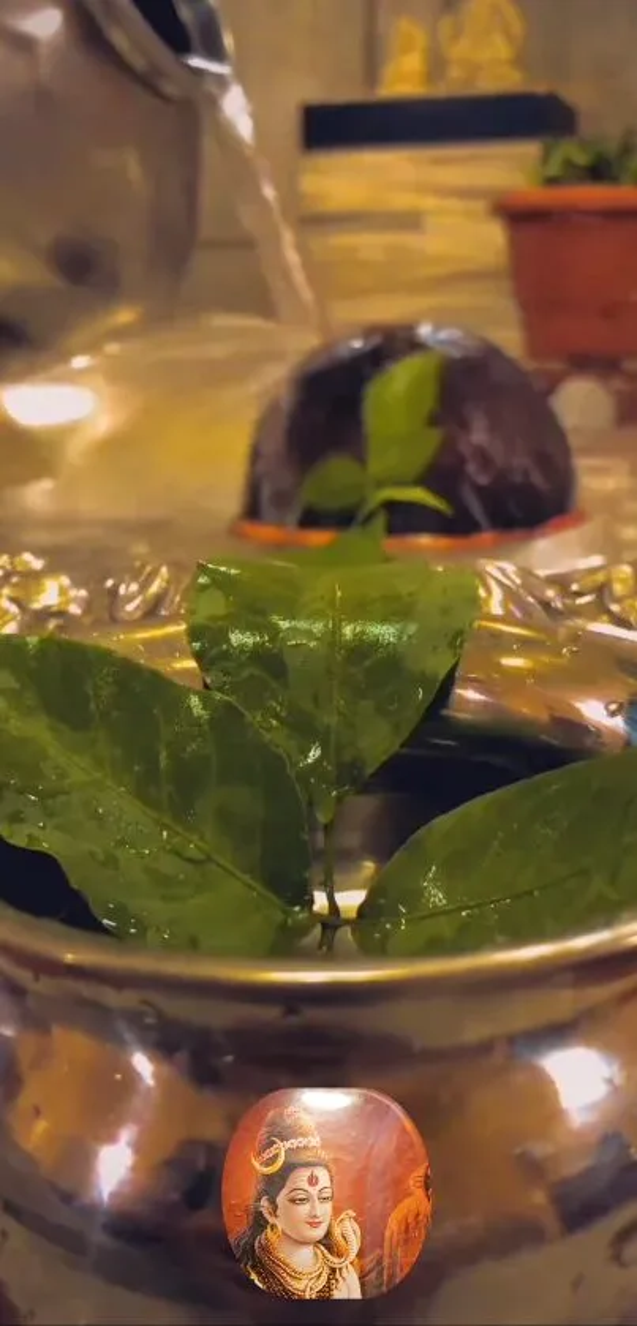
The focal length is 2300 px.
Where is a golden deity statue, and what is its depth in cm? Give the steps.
Location: (407, 60)
Edges: (402, 95), (411, 19)
Span in the image = sqrt((411 - 402)^2 + (95 - 19)^2) = 77 px
Actual span ≈ 3.9 cm
Distance = focal length * actual span / span in the image = 2300 * 3.9 / 77 = 116.5 cm
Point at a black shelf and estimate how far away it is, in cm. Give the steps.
Location: (437, 120)
Edges: (304, 127), (576, 114)
Span in the image = sqrt((576 - 304)^2 + (127 - 114)^2) = 272 px
Actual span ≈ 13.5 cm
Distance = focal length * actual span / span in the image = 2300 * 13.5 / 272 = 114.2 cm
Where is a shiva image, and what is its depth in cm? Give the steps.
Location: (297, 1216)
Edges: (280, 1108), (312, 1298)
Span in the image = sqrt((312 - 280)^2 + (1298 - 1108)^2) = 193 px
Actual span ≈ 3.0 cm
Distance = focal length * actual span / span in the image = 2300 * 3.0 / 193 = 35.8 cm
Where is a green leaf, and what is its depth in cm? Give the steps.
Location: (329, 656)
Edges: (193, 650), (456, 659)
Span in the image = sqrt((456 - 193)^2 + (659 - 650)^2) = 263 px
Actual span ≈ 4.5 cm
Distance = focal length * actual span / span in the image = 2300 * 4.5 / 263 = 39.4 cm
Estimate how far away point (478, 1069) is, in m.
0.36
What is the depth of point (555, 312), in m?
1.11
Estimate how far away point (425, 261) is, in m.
1.20
